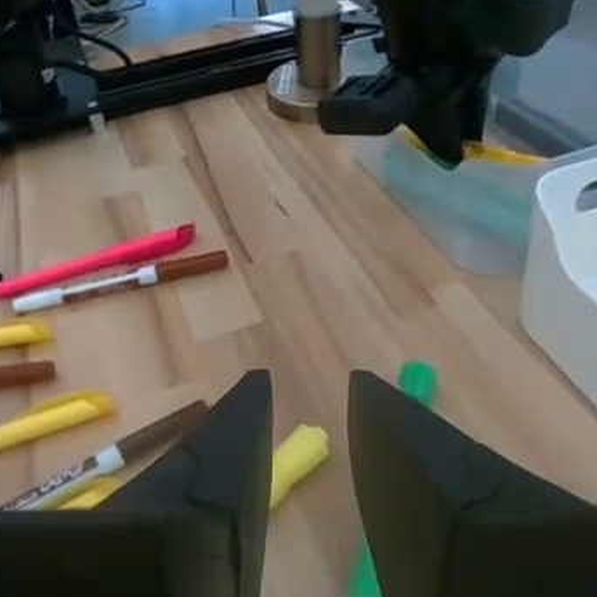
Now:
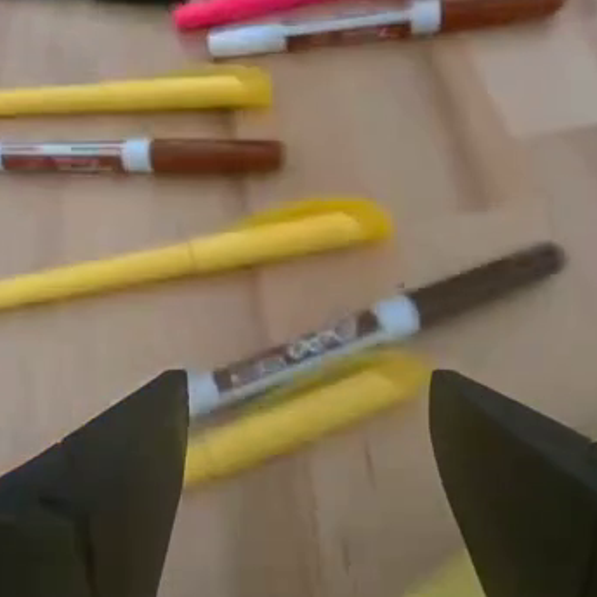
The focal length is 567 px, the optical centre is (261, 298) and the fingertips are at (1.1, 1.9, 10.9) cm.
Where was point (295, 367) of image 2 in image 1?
[44, 496]
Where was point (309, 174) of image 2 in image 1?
[71, 378]
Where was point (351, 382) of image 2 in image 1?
[76, 500]
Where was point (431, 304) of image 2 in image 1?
[127, 446]
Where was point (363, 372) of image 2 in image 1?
[85, 493]
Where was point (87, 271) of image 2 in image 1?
out of view
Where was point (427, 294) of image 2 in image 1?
[126, 439]
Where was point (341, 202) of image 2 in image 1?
[83, 393]
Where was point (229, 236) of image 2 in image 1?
[12, 425]
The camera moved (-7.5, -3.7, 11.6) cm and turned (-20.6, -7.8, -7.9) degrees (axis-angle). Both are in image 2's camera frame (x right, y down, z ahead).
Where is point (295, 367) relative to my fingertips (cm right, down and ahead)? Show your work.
In image 1: (44, 496)
Lens distortion: small
Without the rotation = (44, 496) rotated by (20.6, 7.8, 7.9) degrees = (128, 258)
Disparity in x = 128 - 295 = -167 px
Pixels from centre = 128 - 261 = -133 px
Depth = (focal length * move right - pixels from centre * move ahead) / disparity = (567 * (-7.5) - (-133) * 11.6) / (-167) = (-4252.5 - (-1542.8)) / (-167) = -2709.7 / (-167) = 16.2 cm
Right of the camera = (x - centre x) * depth / focal length = (295 - 261) * 16.2 / 567 = 1.0 cm
Down from the camera = (y - centre y) * depth / focal length = (367 - 298) * 16.2 / 567 = 2.0 cm
From the fingertips = (right, down, depth) - fingertips = (1.0, 2.0, 16.2) - (1.1, 1.9, 10.9) = (-0.1, 0.1, 5.3) cm
Between the fingers? no
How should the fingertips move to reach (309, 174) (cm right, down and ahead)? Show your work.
In image 1: (71, 378)
Lens distortion: small
Without the rotation = (71, 378) rotated by (20.6, 7.8, 7.9) degrees = (156, 151)
Disparity in x = 156 - 309 = -153 px
Pixels from centre = 156 - 261 = -105 px
Depth = (focal length * move right - pixels from centre * move ahead) / disparity = (567 * (-7.5) - (-105) * 11.6) / (-153) = (-4252.5 - (-1218)) / (-153) = -3034.5 / (-153) = 19.8 cm
Right of the camera = (x - centre x) * depth / focal length = (309 - 261) * 19.8 / 567 = 1.7 cm
Down from the camera = (y - centre y) * depth / focal length = (174 - 298) * 19.8 / 567 = -4.3 cm
From the fingertips = (right, down, depth) - fingertips = (1.7, -4.3, 19.8) - (1.1, 1.9, 10.9) = (0.6, -6.2, 8.9) cm
Between the fingers? no
